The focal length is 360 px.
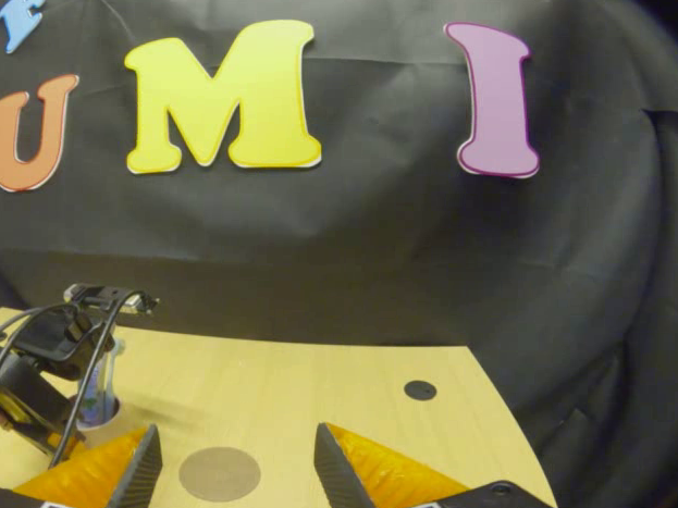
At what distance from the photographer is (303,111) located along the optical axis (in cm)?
52.2

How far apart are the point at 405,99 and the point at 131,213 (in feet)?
1.79

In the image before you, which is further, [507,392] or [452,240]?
[507,392]

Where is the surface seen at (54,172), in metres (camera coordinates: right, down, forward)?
(-0.602, -0.228, 0.567)

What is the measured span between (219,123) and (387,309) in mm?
468

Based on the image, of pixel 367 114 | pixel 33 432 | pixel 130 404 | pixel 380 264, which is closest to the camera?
pixel 33 432

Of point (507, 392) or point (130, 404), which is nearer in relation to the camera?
point (130, 404)

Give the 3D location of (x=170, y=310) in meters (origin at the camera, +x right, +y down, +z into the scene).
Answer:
(-0.326, 0.125, 0.620)

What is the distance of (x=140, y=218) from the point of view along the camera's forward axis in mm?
585

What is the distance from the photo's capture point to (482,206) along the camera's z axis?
1.743 feet

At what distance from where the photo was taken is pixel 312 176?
0.55m

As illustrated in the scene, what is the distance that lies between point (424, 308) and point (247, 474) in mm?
424

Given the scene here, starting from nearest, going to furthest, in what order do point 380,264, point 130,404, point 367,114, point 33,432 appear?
point 33,432, point 130,404, point 367,114, point 380,264

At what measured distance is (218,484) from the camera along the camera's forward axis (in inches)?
11.14

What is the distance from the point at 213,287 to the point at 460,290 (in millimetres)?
444

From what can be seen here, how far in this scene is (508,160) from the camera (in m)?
0.49

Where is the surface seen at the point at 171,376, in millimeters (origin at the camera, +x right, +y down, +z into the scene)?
(-256, 221, 476)

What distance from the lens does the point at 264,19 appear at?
48.6cm

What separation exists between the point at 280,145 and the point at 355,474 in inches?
21.07

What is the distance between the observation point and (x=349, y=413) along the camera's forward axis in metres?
0.44

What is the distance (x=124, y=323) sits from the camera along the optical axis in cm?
62.2

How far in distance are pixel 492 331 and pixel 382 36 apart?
61.4 cm

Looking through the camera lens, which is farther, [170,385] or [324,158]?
[324,158]
